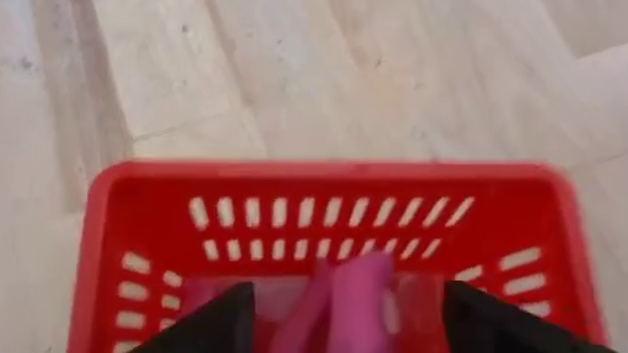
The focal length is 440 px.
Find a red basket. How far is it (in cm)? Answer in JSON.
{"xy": [473, 222], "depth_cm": 11.8}
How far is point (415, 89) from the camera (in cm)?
17.5
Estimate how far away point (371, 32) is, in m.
0.181
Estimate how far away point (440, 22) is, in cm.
18.6
